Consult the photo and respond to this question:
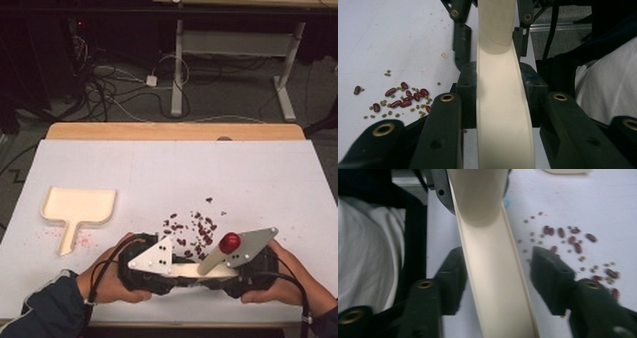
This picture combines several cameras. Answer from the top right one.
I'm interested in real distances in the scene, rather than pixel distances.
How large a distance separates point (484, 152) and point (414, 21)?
351mm

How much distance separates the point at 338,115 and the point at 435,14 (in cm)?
25.5

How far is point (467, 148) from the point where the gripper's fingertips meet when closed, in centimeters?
11.5

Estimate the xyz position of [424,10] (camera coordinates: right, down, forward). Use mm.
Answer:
(-147, -173, 353)

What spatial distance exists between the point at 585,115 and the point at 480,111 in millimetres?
47

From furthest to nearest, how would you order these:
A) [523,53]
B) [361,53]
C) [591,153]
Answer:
[361,53] > [523,53] > [591,153]

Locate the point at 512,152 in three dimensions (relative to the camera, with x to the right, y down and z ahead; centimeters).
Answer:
(1.1, 3.0, 6.8)

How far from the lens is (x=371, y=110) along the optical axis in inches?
8.89

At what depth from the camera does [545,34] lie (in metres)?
1.04

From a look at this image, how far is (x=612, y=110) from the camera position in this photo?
0.611ft

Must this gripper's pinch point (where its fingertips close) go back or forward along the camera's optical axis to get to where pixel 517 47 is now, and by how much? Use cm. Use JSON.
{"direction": "forward", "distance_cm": 2.7}

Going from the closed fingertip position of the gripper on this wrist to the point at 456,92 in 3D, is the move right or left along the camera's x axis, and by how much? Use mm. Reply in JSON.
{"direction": "left", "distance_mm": 21}

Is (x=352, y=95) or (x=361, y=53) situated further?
(x=361, y=53)

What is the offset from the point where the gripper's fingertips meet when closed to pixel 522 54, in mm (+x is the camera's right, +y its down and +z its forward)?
(28, -24, 36)

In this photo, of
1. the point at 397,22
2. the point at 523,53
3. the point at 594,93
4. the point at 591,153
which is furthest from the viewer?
the point at 397,22

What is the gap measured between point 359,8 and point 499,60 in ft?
1.57

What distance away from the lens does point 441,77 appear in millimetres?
243

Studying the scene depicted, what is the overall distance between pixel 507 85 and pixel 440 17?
0.30 m

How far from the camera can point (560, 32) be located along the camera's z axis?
1025mm

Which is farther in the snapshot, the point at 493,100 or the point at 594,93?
the point at 594,93

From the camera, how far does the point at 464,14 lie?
0.13m

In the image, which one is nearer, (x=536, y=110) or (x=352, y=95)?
(x=536, y=110)

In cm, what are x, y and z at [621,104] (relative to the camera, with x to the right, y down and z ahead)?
(16.0, 2.4, 18.2)

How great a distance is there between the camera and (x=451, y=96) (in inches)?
3.09

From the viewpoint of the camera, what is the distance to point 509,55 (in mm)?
100

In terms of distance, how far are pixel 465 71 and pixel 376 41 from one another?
0.31 m

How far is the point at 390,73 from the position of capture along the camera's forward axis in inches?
10.24
